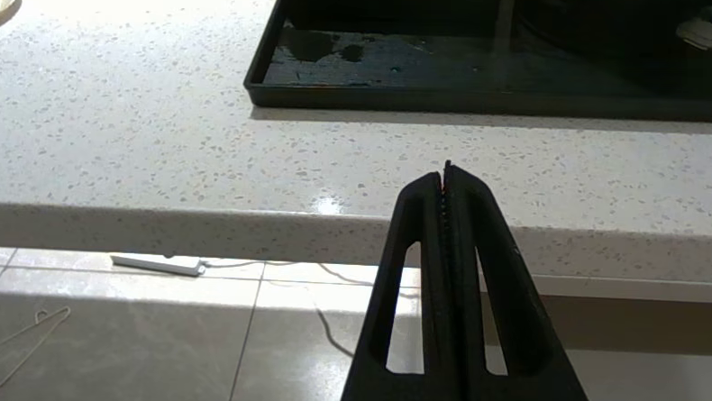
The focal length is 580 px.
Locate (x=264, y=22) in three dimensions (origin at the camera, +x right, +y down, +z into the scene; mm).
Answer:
(-67, -129, 429)

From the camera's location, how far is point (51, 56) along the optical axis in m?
0.41

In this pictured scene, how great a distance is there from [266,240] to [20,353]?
42.08 inches

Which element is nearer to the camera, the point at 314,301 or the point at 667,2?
the point at 667,2

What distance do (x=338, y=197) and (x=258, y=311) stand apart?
0.96 m

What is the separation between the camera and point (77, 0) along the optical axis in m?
0.46

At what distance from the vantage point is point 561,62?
1.282ft

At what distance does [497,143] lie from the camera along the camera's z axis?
0.33 meters

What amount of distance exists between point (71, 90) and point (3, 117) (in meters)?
0.04

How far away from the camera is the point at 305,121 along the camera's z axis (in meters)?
0.35

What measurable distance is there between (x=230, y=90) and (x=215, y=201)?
9.6cm

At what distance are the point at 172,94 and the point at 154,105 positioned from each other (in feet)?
0.05

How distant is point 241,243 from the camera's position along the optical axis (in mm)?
316

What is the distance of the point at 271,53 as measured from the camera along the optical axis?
0.41 metres

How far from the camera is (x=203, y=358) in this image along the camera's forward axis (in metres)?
1.13

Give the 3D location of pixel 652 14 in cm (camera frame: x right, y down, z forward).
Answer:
(19.5, -12.3, 37.1)

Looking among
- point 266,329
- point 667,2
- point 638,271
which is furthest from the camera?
point 266,329

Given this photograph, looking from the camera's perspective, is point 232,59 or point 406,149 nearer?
point 406,149

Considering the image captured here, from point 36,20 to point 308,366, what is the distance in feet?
2.70

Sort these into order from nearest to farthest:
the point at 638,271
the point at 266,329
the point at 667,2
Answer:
the point at 638,271 → the point at 667,2 → the point at 266,329

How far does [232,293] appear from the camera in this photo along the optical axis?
1250 mm

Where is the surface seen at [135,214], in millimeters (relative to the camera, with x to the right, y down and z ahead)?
(-115, 8, 310)
